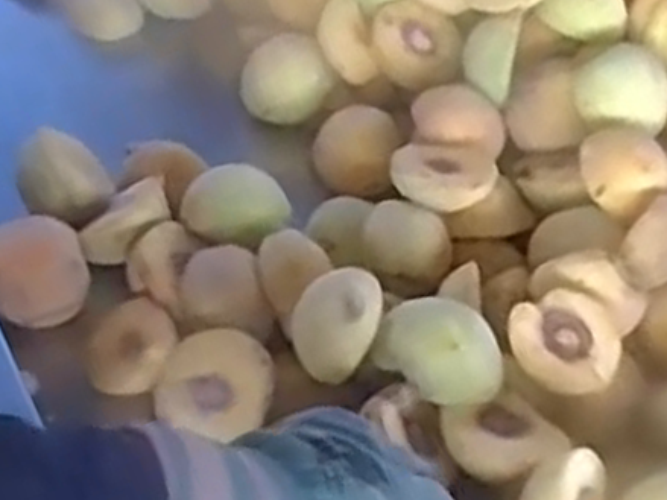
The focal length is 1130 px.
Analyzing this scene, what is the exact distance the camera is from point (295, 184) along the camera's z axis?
805 mm

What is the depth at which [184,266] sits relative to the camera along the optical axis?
2.052 feet

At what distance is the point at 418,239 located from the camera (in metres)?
0.651

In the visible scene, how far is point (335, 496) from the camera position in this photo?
0.421m

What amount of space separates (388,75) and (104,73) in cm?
21.1

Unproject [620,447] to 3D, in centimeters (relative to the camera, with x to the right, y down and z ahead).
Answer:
(15.4, 10.6, 61.1)

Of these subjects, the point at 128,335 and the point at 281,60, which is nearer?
the point at 128,335

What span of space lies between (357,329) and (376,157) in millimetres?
177

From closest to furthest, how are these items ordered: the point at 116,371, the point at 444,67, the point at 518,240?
1. the point at 116,371
2. the point at 518,240
3. the point at 444,67

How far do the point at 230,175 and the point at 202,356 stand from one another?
0.422 ft

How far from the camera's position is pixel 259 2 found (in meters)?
0.817

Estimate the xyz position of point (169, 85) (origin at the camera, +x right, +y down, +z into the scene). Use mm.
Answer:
(-118, -118, 809)

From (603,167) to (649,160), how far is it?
2.5cm

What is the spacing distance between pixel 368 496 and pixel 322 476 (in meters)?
0.019

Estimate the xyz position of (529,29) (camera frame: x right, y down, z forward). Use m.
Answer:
(0.127, -0.143, 0.746)

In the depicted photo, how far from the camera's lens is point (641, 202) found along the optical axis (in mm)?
647

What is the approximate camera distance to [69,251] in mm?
602

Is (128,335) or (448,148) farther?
(448,148)

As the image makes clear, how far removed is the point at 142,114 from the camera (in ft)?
2.606

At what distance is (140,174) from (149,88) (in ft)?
0.460

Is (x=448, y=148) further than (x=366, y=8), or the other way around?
(x=366, y=8)

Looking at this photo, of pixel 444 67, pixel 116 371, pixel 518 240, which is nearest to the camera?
pixel 116 371

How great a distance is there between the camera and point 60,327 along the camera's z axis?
2.046ft
